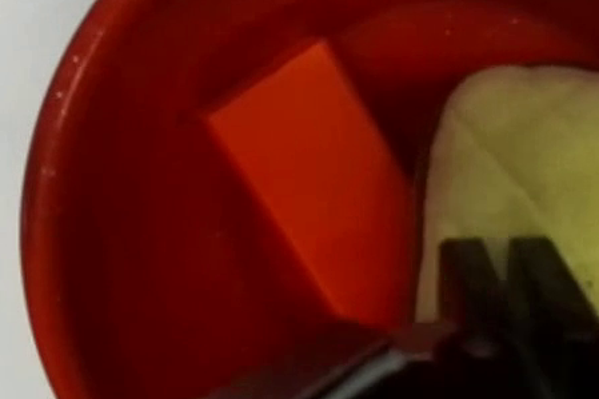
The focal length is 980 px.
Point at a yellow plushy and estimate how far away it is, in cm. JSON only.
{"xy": [559, 143], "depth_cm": 18.4}
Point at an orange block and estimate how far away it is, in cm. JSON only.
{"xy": [292, 127], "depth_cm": 20.5}
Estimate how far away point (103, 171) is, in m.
0.190
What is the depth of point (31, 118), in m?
0.226
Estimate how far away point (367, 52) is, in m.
0.213
